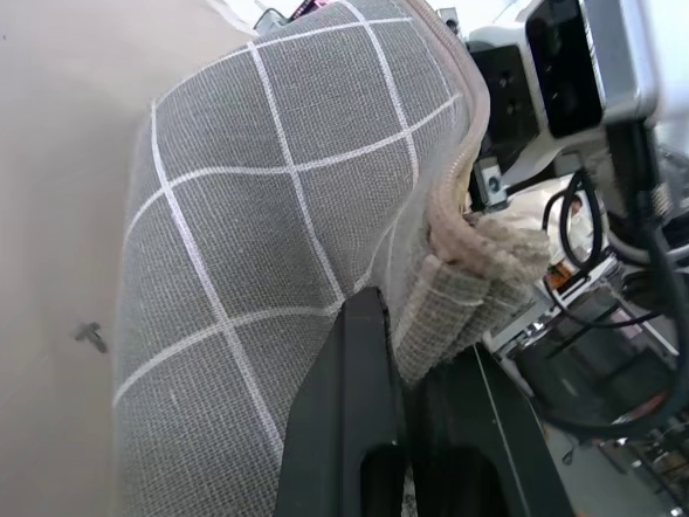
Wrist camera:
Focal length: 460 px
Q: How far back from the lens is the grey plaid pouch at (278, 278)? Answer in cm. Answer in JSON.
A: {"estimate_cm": 10.3}
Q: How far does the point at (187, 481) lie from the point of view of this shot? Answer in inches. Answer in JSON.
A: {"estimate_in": 3.1}
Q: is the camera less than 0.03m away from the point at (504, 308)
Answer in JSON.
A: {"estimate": false}
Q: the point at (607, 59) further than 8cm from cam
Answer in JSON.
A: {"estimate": true}
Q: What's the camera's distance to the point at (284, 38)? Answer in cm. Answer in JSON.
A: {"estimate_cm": 13.2}
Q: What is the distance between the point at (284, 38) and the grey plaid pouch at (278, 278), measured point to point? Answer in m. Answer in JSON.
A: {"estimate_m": 0.073}
